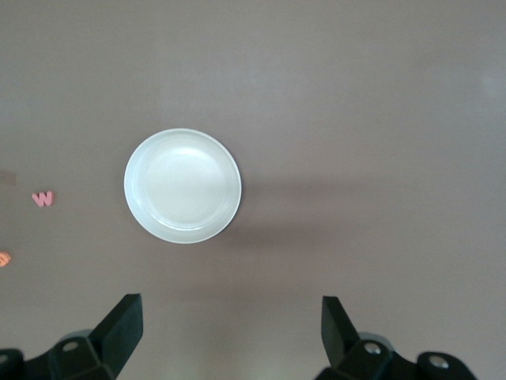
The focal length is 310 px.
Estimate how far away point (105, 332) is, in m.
0.115
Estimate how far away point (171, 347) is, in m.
0.601
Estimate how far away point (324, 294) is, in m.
0.576
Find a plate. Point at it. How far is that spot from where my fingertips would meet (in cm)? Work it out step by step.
Where the fingertips would meet: pixel (234, 302), depth ≈ 16.4 cm
Plate: pixel (182, 176), depth ≈ 53.3 cm
Forward = object depth − fingertip depth = 53.3 − 16.4 = 36.9 cm
Right of the fingertips ≈ -11.6 cm
Down from the fingertips ≈ -8.6 cm
Straight-line distance = √(forward² + right² + down²) = √(36.9² + (-11.6)² + (-8.6)²) = 39.6 cm
